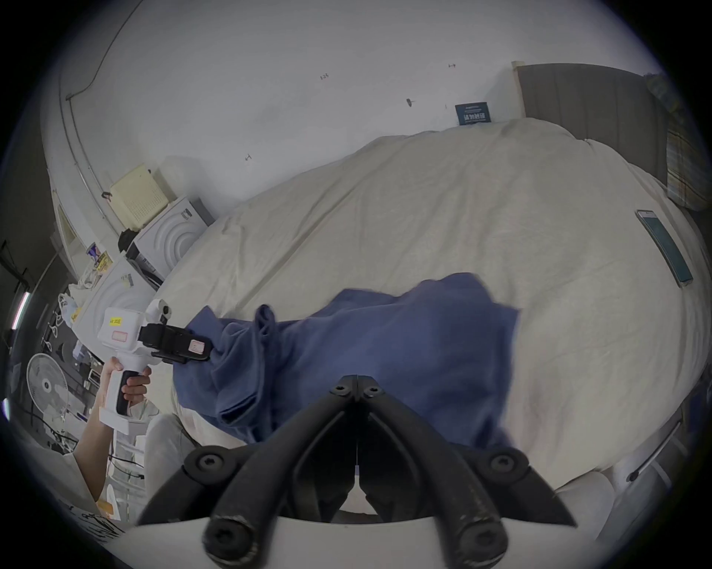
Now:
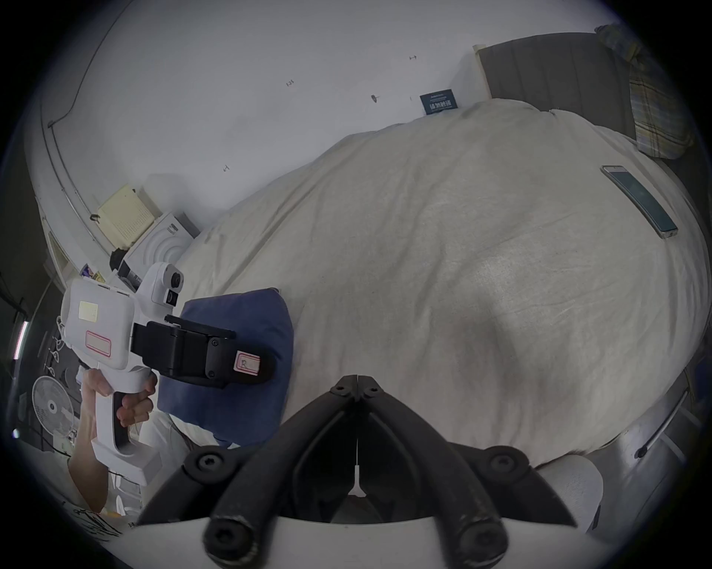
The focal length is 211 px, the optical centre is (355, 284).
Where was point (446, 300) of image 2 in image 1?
[519, 337]
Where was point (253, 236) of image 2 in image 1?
[284, 235]
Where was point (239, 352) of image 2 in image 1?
moved
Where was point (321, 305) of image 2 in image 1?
hidden
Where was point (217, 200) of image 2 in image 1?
[235, 190]
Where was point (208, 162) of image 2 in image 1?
[230, 150]
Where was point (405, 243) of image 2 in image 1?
[473, 271]
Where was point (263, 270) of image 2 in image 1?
[303, 276]
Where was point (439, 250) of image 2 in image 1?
[508, 284]
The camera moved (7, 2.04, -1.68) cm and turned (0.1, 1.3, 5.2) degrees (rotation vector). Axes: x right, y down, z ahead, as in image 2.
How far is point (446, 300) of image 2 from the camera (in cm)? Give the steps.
Same point in image 1: (519, 337)
Lens distortion: too large to triangulate
Depth by eye ≈ 16.8 cm
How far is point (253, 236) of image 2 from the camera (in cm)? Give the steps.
Same point in image 1: (284, 235)
Lens distortion: too large to triangulate
Depth by eye ≈ 49.0 cm
